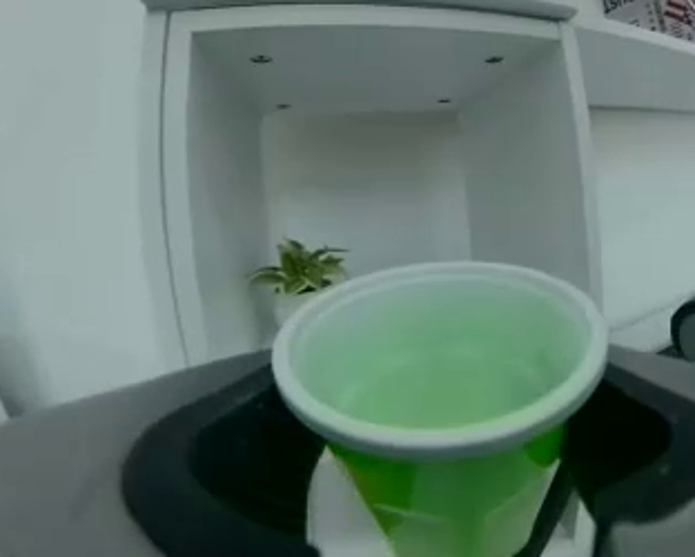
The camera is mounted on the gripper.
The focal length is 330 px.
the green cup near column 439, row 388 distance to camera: 4 inches
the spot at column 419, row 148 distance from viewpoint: 18 inches
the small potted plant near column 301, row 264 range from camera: 12 inches
